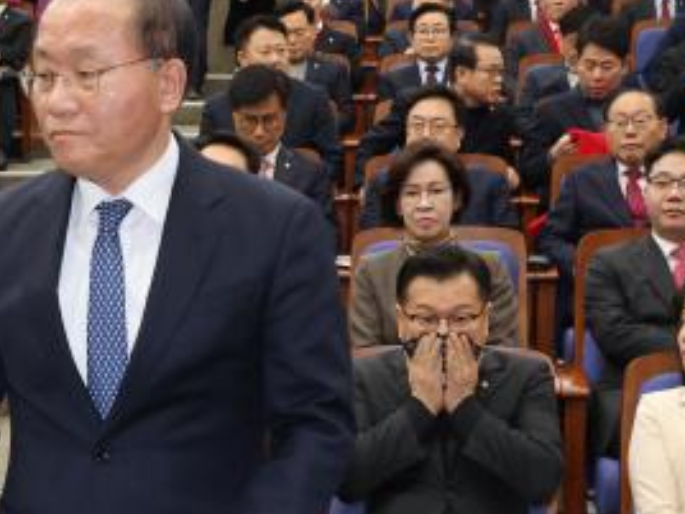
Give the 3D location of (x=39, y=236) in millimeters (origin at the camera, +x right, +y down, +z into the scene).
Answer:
(-275, -19, 1697)

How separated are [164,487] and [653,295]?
7.71 feet

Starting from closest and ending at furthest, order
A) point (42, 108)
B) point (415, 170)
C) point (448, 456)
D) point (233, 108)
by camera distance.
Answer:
point (42, 108) → point (448, 456) → point (415, 170) → point (233, 108)

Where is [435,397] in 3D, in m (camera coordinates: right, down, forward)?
(0.14, 0.22, 2.92)

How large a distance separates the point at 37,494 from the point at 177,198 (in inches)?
11.6

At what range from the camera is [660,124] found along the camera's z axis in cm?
462

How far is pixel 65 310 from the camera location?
168 cm

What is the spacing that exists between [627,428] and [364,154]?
2553 mm

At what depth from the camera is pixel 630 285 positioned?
3.87m

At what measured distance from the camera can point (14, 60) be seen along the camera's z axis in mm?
7496

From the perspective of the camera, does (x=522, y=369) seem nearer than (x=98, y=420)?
No

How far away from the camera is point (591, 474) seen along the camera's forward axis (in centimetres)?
370

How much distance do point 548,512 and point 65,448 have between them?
149 centimetres

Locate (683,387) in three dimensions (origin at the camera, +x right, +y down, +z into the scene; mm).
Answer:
(546, 210, 3045)

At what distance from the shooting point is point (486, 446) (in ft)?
9.35

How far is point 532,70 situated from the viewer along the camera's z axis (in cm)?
629

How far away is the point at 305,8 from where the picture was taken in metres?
7.12

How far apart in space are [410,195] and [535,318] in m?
0.49

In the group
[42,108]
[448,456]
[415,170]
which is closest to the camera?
[42,108]

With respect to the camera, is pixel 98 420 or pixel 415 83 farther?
pixel 415 83

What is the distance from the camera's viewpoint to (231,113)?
5188 millimetres

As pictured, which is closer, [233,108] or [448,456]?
[448,456]

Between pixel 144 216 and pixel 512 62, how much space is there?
18.4 feet
